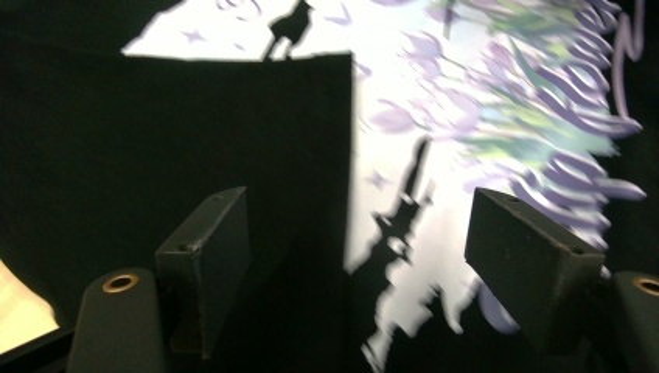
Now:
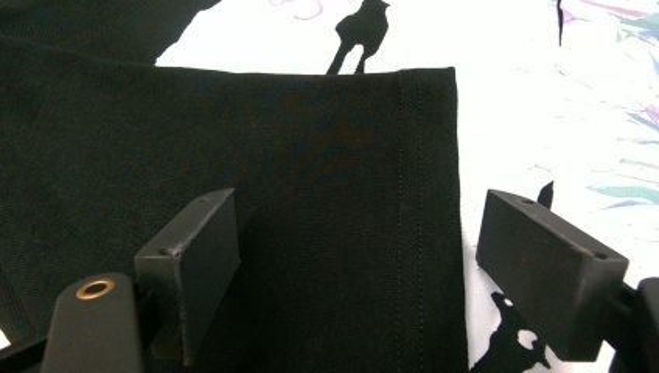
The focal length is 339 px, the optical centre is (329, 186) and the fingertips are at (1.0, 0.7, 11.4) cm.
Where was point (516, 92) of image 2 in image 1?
[406, 72]
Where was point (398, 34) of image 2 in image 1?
[317, 29]
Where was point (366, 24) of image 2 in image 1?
[292, 21]
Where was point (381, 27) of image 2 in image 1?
[303, 23]
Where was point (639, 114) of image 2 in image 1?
[499, 86]
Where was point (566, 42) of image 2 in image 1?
[451, 35]
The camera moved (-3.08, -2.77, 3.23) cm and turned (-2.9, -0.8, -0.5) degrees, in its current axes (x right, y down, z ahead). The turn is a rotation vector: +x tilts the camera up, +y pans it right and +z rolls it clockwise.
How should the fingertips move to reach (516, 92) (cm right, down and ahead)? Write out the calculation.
Match in image 1: (406, 72)
Lens distortion: small
Corrected for the turn = (406, 72) rotated by (2.9, 0.8, 0.5) degrees = (414, 53)
Shift in x = 414 − 516 = -102 px
Pixels from centre = 414 − 329 = 85 px
Depth = (focal length × move right − pixels from centre × move ahead) ÷ shift = (339 × (-3.08) − 85 × 3.23) ÷ (-102) = (-1044.12 − 274.55) ÷ (-102) = -1318.67 ÷ (-102) = 12.9 cm
Right of the camera = (x − centre x) × depth ÷ focal length = (516 − 329) × 12.9 ÷ 339 = 7.1 cm
Down from the camera = (y − centre y) × depth ÷ focal length = (92 − 186) × 12.9 ÷ 339 = -3.6 cm
From the fingertips = (right, down, depth) − fingertips = (7.1, -3.6, 12.9) − (1.0, 0.7, 11.4) = (6.1, -4.3, 1.5) cm
Between the fingers? no
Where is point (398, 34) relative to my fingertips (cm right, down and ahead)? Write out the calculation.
Match in image 1: (317, 29)
Lens distortion: small
Corrected for the turn = (317, 29) rotated by (2.9, 0.8, 0.5) degrees = (323, 8)
Shift in x = 323 − 398 = -75 px
Pixels from centre = 323 − 329 = -6 px
Depth = (focal length × move right − pixels from centre × move ahead) ÷ shift = (339 × (-3.08) − (-6) × 3.23) ÷ (-75) = (-1044.12 − (-19.38)) ÷ (-75) = -1024.74 ÷ (-75) = 13.7 cm
Right of the camera = (x − centre x) × depth ÷ focal length = (398 − 329) × 13.7 ÷ 339 = 2.8 cm
Down from the camera = (y − centre y) × depth ÷ focal length = (34 − 186) × 13.7 ÷ 339 = -6.1 cm
From the fingertips = (right, down, depth) − fingertips = (2.8, -6.1, 13.7) − (1.0, 0.7, 11.4) = (1.8, -6.8, 2.3) cm
Between the fingers? no
